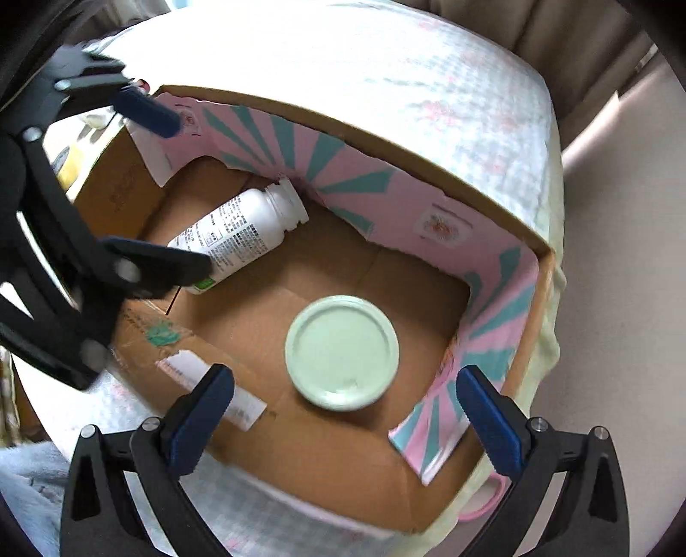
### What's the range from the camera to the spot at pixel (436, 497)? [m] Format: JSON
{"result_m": 0.093}

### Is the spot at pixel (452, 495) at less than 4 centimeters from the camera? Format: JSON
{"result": false}

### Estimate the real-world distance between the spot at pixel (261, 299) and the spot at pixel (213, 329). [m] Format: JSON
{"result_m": 0.049}

